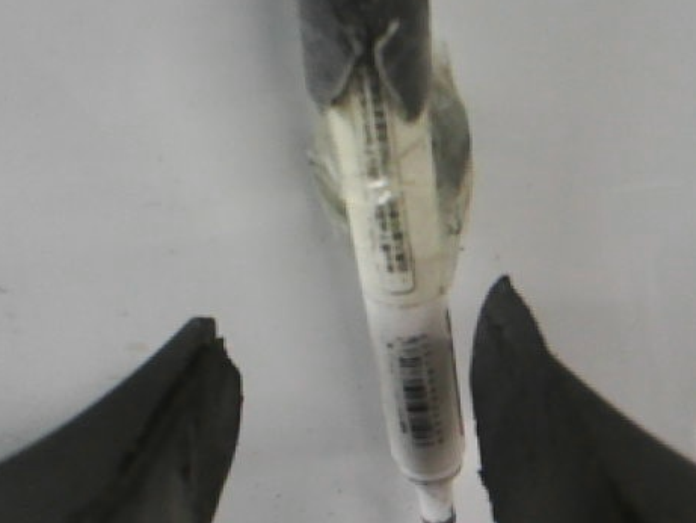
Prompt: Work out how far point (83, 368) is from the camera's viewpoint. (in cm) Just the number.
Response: 15.3

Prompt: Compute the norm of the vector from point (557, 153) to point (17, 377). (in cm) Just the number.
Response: 11.6

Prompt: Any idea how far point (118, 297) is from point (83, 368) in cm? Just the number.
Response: 1.8

